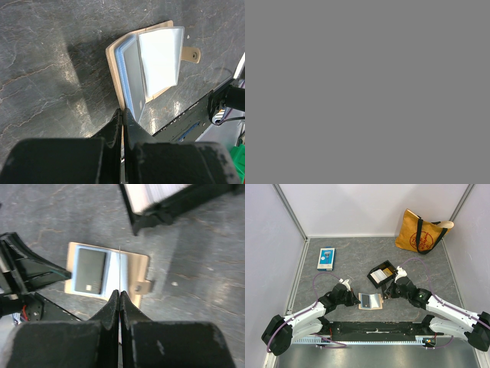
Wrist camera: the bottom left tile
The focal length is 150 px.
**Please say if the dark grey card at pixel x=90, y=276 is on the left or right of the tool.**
Left, that's it.

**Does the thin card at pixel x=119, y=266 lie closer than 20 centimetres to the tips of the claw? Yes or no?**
yes

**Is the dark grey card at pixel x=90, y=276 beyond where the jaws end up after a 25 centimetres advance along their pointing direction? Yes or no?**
no

